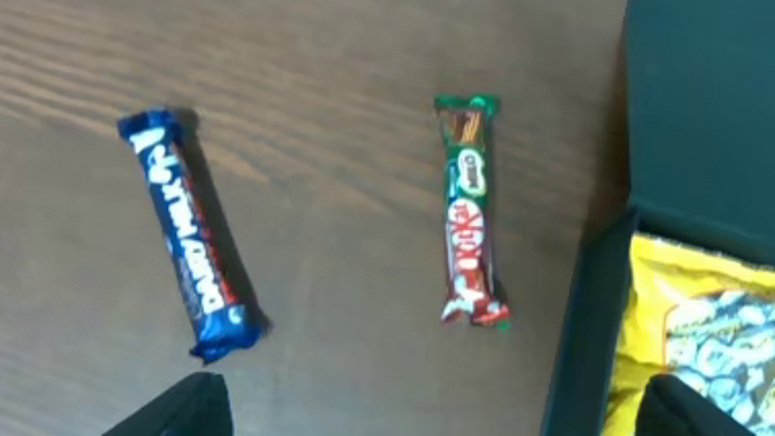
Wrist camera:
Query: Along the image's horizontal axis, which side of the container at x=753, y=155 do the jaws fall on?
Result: Left.
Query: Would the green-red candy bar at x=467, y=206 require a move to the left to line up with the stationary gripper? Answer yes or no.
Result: Yes.
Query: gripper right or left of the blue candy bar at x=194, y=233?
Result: Right.
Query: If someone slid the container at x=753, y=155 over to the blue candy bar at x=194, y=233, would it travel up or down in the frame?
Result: Down.
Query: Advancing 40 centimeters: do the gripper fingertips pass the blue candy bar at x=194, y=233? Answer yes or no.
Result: Yes.
